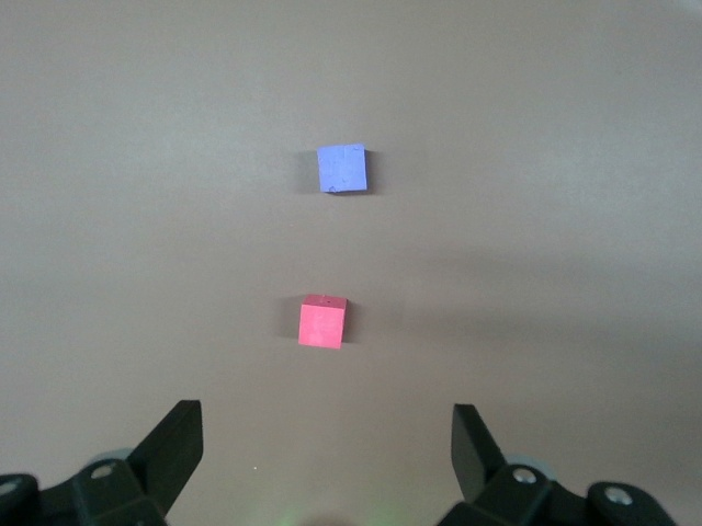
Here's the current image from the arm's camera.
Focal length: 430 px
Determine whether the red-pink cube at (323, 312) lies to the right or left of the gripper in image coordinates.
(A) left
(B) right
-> A
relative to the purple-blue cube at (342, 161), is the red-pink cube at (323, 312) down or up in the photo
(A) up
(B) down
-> B
